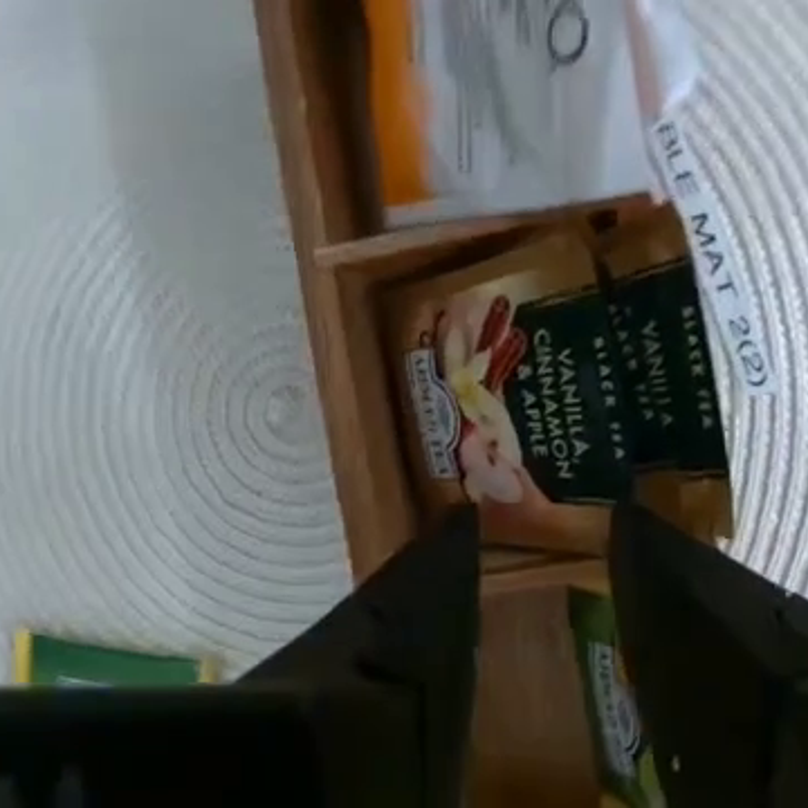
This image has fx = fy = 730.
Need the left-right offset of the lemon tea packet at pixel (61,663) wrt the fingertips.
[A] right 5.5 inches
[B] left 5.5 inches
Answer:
[B] left 5.5 inches
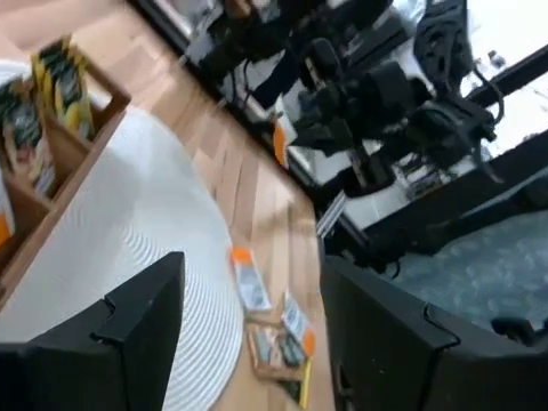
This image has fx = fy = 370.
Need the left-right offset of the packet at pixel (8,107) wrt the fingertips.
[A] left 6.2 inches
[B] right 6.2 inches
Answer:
[A] left 6.2 inches
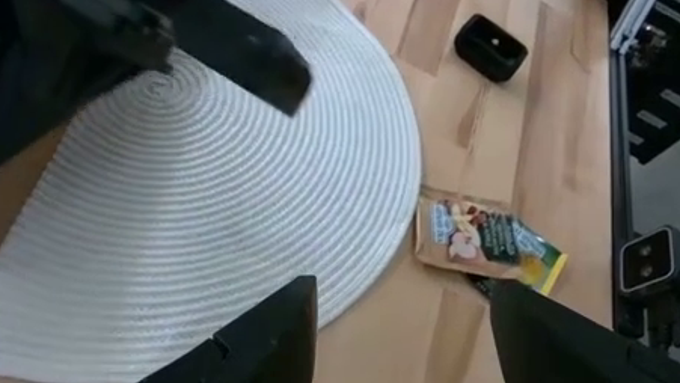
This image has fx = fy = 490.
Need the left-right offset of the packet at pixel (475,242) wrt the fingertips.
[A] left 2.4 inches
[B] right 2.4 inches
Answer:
[B] right 2.4 inches
